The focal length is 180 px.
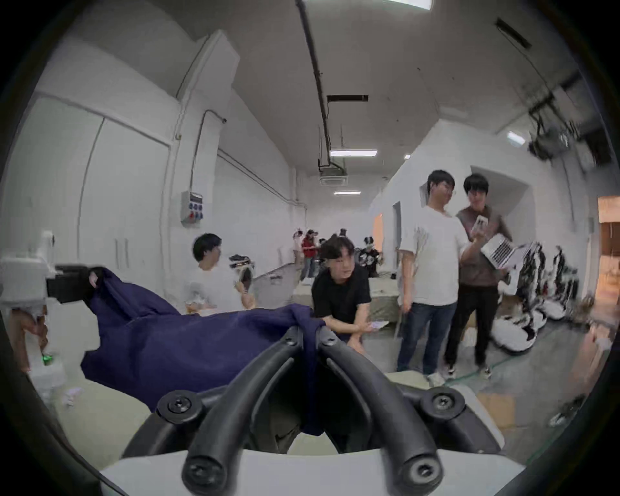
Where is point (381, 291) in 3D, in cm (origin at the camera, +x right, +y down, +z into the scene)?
(104.2, 62.8, 251.7)

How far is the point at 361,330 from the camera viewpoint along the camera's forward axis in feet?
3.503

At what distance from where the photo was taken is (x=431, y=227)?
1077 millimetres

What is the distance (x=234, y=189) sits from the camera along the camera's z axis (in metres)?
4.365

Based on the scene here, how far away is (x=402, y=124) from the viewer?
5.149 metres

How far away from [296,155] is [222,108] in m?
6.070

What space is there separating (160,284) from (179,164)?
145.3cm

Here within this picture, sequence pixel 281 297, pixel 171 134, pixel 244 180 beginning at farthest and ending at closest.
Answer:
1. pixel 244 180
2. pixel 281 297
3. pixel 171 134

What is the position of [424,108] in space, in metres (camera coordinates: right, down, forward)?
(3.633, -4.457, 3.933)

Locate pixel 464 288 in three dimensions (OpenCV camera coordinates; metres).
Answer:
(1.249, 0.327, 1.123)

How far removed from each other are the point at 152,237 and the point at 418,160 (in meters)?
4.426

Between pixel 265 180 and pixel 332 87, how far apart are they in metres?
3.925

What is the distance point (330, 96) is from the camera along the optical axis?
418.8cm

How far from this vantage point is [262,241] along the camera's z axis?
6181mm

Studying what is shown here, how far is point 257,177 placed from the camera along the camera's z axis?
569.2 centimetres

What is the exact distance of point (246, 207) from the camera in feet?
16.595

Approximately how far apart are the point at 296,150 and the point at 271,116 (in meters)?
2.638

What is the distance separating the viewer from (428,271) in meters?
1.070

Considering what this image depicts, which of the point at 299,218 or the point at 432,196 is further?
the point at 299,218

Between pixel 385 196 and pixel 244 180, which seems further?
pixel 385 196

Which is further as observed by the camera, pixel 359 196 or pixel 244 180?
pixel 359 196

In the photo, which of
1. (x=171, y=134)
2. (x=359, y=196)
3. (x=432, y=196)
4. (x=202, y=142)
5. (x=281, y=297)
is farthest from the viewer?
(x=359, y=196)

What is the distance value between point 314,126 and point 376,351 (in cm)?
685.3
